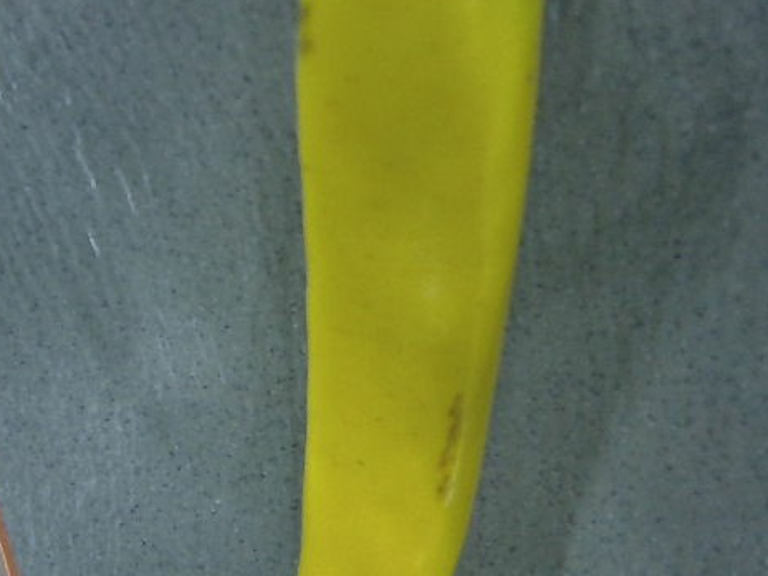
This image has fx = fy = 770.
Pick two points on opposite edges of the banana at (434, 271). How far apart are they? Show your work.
Real size ≈ 3.4 cm
Edges: (308, 265), (511, 276)
Size in pixels = √((511 − 308)² + (276 − 265)²) = 203 px
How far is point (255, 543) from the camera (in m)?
0.18
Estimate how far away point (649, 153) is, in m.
0.13
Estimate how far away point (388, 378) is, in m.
0.13
